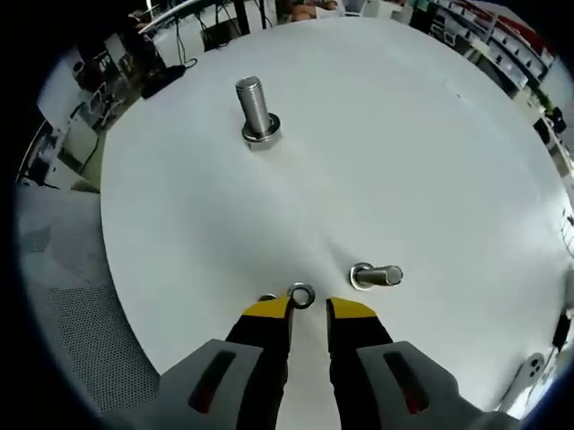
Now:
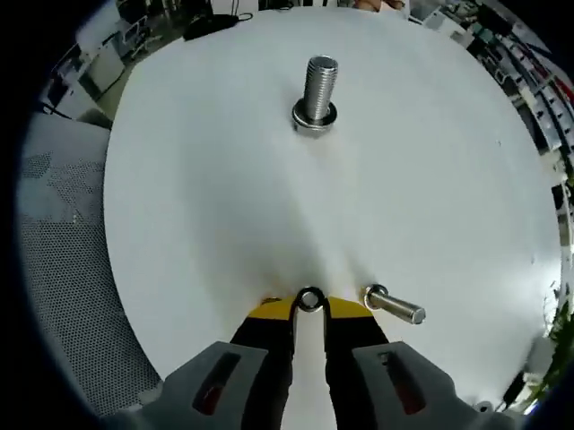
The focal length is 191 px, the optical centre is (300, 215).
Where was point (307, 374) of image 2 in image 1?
[325, 372]
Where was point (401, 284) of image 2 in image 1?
[393, 256]
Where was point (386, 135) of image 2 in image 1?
[335, 124]
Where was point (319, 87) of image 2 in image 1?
[253, 103]
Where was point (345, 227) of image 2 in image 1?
[317, 218]
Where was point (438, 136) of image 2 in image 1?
[389, 107]
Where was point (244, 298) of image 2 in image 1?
[242, 309]
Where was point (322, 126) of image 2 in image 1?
[269, 136]
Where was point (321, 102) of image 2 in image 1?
[261, 115]
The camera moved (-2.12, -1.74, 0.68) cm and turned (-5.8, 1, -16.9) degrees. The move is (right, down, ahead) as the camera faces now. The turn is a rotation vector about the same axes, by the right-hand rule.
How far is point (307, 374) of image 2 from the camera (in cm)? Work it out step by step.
Match in image 1: (325, 372)
Lens distortion: too large to triangulate
Depth ~ 10.8 cm
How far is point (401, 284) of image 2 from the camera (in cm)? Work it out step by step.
Match in image 1: (393, 256)
Lens distortion: too large to triangulate
Depth ~ 12.6 cm
